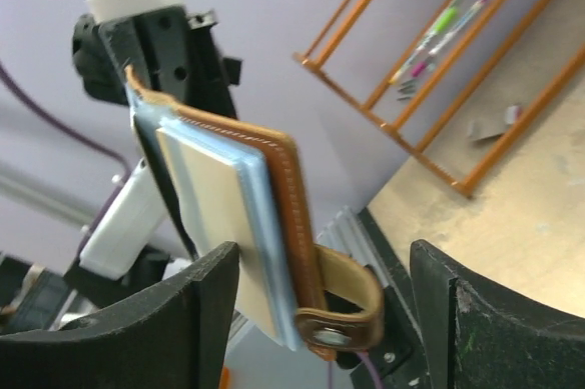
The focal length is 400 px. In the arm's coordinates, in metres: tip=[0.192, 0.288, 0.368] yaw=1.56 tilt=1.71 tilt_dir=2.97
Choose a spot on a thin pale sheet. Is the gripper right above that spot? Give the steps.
Thin pale sheet: pixel (221, 175)
Where the gripper would land: (324, 247)
Offset right in the picture ≈ 0.004 m
Offset up in the picture ≈ -0.002 m
Picture right, in the arm's axes = (cos(yaw), sin(yaw)) = (cos(1.56), sin(1.56)) = (0.011, 1.000)
Picture up, in the arm's axes = (-sin(yaw), cos(yaw)) = (-1.000, 0.011)
Move = offset right * picture right + offset up * picture up = 0.004 * (0.011, 1.000) + (-0.002) * (-1.000, 0.011) = (0.002, 0.004) m
Goal = tip + move = (0.192, 0.288) + (0.002, 0.004) = (0.194, 0.292) m
Length of the move = sqrt(0.002^2 + 0.004^2) = 0.004 m
Lined up (within 0.02 m)? 0.004 < 0.02, so yes
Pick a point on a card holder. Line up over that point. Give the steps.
Card holder: pixel (319, 270)
Where the gripper would land: (324, 247)
Offset right in the picture ≈ 0.001 m
Offset up in the picture ≈ -0.014 m
Picture right, in the arm's axes = (cos(yaw), sin(yaw)) = (cos(1.56), sin(1.56)) = (0.011, 1.000)
Picture up, in the arm's axes = (-sin(yaw), cos(yaw)) = (-1.000, 0.011)
Move = offset right * picture right + offset up * picture up = 0.001 * (0.011, 1.000) + (-0.014) * (-1.000, 0.011) = (0.014, 0.001) m
Goal = tip + move = (0.192, 0.288) + (0.014, 0.001) = (0.206, 0.289) m
Length of the move = sqrt(0.014^2 + 0.001^2) = 0.014 m
Lined up already (within 0.02 m)? 0.014 < 0.02, so yes
